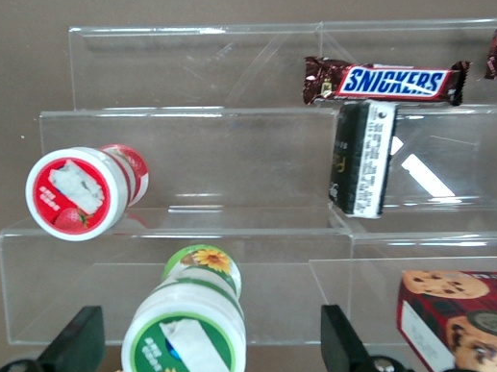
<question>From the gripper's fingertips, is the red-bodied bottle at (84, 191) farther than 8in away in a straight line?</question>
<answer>no</answer>
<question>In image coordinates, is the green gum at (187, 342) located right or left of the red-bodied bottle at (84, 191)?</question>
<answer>right</answer>
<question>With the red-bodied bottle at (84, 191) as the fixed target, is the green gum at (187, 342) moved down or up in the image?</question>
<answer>up</answer>
